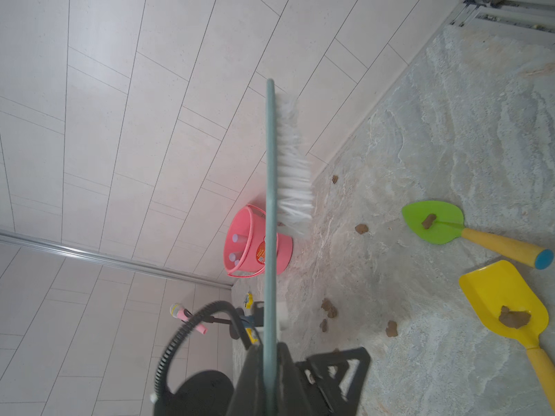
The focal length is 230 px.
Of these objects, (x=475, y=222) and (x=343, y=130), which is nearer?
(x=475, y=222)

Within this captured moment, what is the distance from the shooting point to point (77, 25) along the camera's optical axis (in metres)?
0.48

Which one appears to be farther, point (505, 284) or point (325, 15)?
point (325, 15)

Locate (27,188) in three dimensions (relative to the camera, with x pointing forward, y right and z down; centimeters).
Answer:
(66.8, -75.0, -5.4)

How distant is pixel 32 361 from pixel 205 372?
821mm

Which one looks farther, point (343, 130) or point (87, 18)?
point (343, 130)

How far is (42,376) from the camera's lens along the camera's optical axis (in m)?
0.62

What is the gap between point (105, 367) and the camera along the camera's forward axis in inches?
27.79

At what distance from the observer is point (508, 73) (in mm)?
422

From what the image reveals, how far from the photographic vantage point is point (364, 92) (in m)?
0.68

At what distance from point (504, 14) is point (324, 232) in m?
0.52

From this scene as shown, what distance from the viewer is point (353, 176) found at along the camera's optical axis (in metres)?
0.64

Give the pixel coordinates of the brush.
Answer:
[270, 216]

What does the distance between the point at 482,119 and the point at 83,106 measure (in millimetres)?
846

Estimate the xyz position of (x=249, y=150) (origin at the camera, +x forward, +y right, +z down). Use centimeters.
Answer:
(71.6, -8.7, -16.0)

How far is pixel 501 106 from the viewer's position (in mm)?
413

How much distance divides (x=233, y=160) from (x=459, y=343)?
2.106 ft

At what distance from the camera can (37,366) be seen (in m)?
0.63
